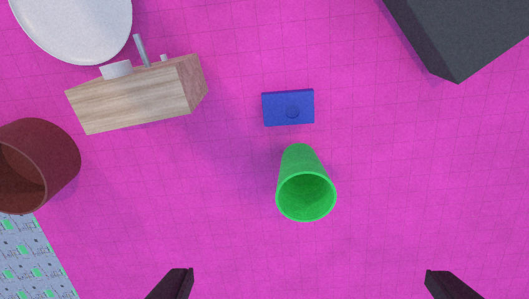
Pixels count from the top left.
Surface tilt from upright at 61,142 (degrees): 1 degree
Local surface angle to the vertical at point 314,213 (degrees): 6 degrees
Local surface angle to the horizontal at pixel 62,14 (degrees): 0 degrees
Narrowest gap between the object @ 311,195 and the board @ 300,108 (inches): 1.2 inches
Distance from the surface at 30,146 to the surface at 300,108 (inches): 13.0 inches
